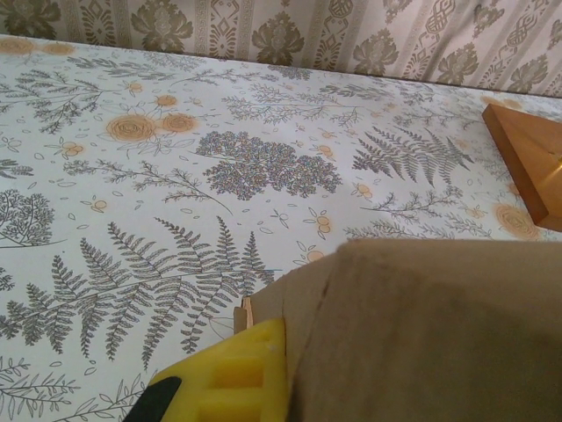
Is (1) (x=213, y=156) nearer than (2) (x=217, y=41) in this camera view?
Yes

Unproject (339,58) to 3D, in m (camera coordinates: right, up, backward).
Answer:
(0.077, 0.213, -0.474)

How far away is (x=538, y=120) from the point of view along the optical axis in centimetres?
45.2

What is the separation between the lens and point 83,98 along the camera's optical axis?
12.49 inches

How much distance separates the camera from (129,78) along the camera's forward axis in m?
0.355

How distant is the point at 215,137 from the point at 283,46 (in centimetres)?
20.6

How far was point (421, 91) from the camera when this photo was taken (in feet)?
1.582

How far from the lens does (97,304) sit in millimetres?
193

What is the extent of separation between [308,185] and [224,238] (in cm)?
9.5

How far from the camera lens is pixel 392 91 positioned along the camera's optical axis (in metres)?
0.463

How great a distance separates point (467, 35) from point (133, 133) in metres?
0.471

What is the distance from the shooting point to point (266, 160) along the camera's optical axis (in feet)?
1.014

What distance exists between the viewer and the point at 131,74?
0.361m

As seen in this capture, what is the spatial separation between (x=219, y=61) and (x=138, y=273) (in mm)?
306

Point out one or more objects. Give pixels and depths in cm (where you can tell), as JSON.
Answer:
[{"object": "cardboard wall", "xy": [430, 334]}, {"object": "small wooden stand", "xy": [531, 163], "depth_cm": 37.1}]

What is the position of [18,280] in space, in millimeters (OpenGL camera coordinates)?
(-152, -39, -193)

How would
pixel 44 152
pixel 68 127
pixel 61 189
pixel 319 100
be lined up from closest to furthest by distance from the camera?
pixel 61 189 < pixel 44 152 < pixel 68 127 < pixel 319 100

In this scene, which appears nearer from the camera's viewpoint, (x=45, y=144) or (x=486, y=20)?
(x=45, y=144)
